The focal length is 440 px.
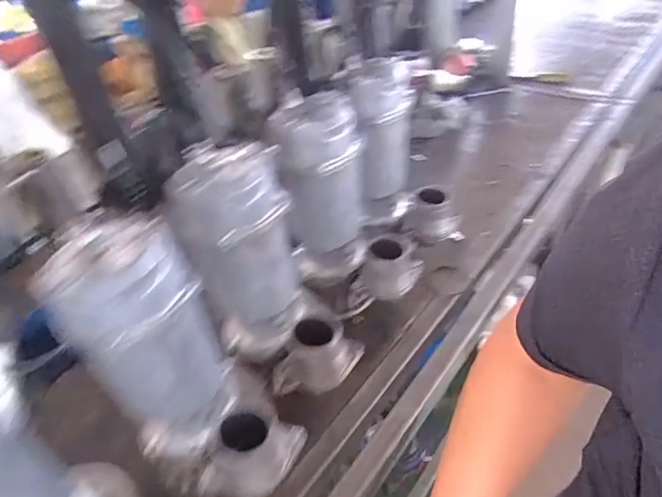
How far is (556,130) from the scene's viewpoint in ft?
4.611

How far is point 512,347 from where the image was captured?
0.414m

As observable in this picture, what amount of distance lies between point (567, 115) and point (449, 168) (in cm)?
49.5

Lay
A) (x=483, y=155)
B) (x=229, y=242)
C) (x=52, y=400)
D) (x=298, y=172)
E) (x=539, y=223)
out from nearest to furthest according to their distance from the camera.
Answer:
(x=229, y=242) < (x=298, y=172) < (x=52, y=400) < (x=539, y=223) < (x=483, y=155)

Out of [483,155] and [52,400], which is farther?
[483,155]

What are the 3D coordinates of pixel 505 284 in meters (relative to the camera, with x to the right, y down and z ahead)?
(0.357, 0.073, 0.895)

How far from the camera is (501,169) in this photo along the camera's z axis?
1.205 m

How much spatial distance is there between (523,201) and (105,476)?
40.41 inches

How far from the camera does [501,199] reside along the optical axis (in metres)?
1.107

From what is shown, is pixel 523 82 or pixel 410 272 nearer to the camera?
pixel 410 272

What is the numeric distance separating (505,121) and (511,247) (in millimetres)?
655

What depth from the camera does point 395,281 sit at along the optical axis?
74.9 centimetres

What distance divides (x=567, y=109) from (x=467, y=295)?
0.956 meters

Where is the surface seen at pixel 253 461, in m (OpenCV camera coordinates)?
(-0.091, 0.252, 0.515)

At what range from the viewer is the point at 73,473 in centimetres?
54.7

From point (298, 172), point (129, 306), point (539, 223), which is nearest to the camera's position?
point (129, 306)

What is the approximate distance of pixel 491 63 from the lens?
1.729 meters

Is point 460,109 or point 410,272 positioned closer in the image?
point 410,272

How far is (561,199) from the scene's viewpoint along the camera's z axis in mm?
1107

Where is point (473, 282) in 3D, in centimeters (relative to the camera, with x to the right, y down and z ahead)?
(29.2, 7.1, 90.1)

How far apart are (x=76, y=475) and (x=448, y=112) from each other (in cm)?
135.2

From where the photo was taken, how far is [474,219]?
1035 millimetres

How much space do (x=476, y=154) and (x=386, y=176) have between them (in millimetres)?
585
